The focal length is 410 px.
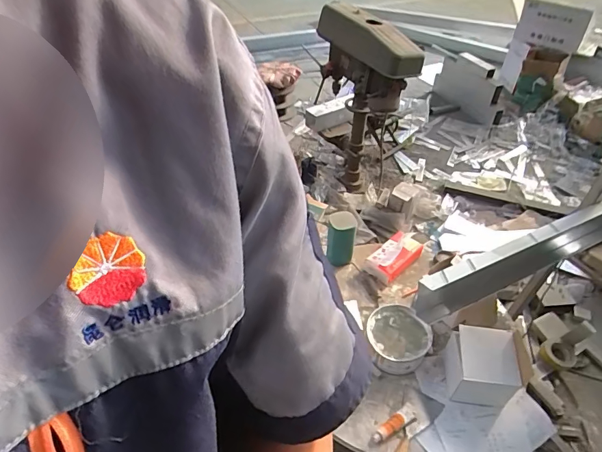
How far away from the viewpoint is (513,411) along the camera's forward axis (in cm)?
91.3

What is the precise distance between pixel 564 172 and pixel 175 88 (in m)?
2.506

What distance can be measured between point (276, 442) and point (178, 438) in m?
0.132

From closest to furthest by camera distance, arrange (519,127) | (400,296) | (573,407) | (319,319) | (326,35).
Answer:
(319,319), (400,296), (573,407), (326,35), (519,127)

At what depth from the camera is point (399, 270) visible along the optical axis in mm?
1168

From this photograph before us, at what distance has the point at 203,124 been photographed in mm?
172

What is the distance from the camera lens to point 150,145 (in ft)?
0.556

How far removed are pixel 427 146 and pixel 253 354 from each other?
2.288 m

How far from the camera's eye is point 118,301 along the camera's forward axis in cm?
16.3

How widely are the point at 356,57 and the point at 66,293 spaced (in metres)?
1.686

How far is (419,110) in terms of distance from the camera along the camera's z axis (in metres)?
2.621

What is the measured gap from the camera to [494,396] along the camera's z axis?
0.931 metres

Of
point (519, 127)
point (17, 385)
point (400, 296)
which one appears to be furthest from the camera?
point (519, 127)

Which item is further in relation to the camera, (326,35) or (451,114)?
(451,114)

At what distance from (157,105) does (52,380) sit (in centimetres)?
11.3

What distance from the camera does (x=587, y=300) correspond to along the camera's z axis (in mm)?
1641

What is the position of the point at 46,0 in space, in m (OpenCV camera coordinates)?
(-0.096, -0.085, 0.155)

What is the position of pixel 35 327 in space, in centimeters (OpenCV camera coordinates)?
(-9.7, 3.7, 14.9)

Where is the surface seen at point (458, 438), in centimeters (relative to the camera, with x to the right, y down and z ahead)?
(33.6, 45.3, 87.4)

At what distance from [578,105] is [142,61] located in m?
2.849

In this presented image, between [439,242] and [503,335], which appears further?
[439,242]

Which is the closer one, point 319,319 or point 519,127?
point 319,319

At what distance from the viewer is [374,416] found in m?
0.912
